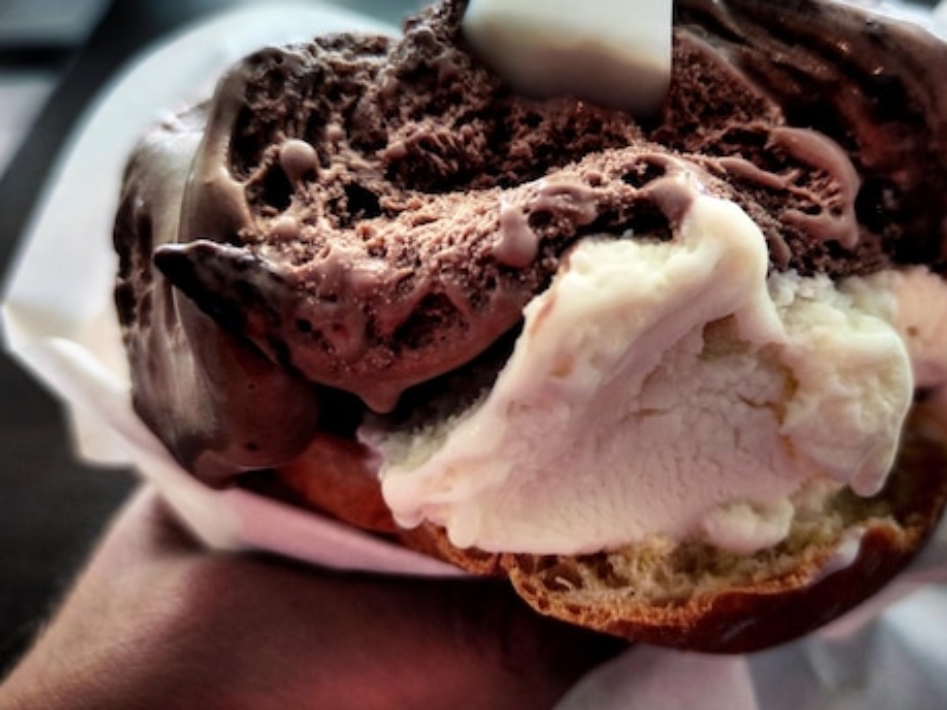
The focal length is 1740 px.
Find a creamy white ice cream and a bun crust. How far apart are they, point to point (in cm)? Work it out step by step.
Creamy white ice cream: at (712, 397), depth ≈ 19.2 cm
Bun crust: at (673, 574), depth ≈ 20.1 cm
Difference across the image ≈ 2.1 cm
Depth difference = 20.1 - 19.2 = 0.9 cm
Straight-line distance = sqrt(difference across the image^2 + depth difference^2) = sqrt(2.1^2 + 0.9^2) = 2.3 cm
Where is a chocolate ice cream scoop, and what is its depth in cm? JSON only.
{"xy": [506, 182], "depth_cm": 20.0}
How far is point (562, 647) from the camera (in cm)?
22.7
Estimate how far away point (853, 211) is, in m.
0.199
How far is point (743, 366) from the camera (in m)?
0.191
